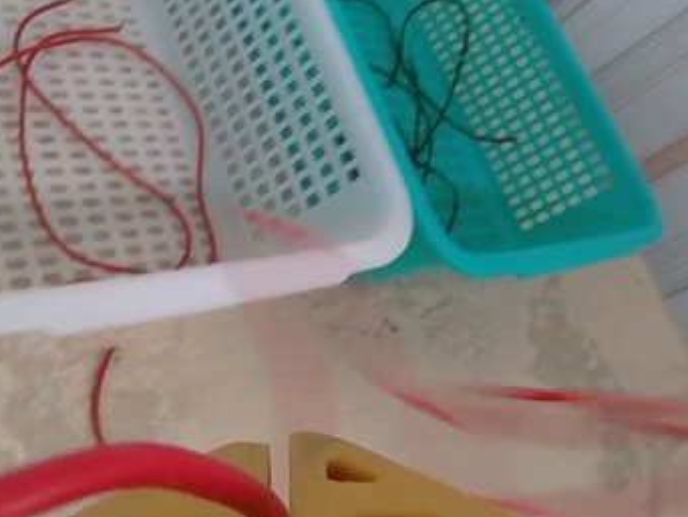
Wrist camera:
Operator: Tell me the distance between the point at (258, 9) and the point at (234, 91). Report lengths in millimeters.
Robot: 49 millimeters
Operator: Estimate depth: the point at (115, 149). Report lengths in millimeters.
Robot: 419 millimeters
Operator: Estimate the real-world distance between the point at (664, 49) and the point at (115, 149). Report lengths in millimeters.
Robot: 611 millimeters
